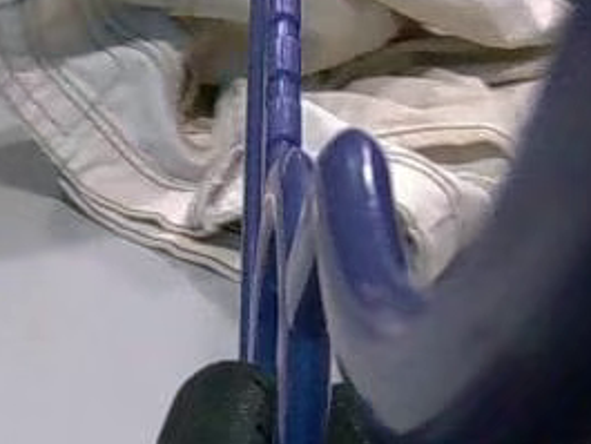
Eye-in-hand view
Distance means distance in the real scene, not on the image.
The estimated distance from the spot at [12, 52] to the spot at [505, 18] is 28.8 centimeters.
The scene depth at the spot at [195, 259] is 38.9 centimeters.
In terms of distance to the camera, between the spot at [400, 43] and the spot at [34, 409] the larger belongs to the spot at [400, 43].
The spot at [505, 18] lies at roughly 54.7 centimeters from the camera.
In camera coordinates, the spot at [159, 355] has a depth of 32.8 centimeters.
Looking through the camera, the spot at [168, 326] is about 34.5 centimeters away.
The depth of the spot at [12, 52] is 40.4 centimeters.
Taking depth into account, the spot at [159, 355] and the spot at [400, 43] are 27.0 centimeters apart.
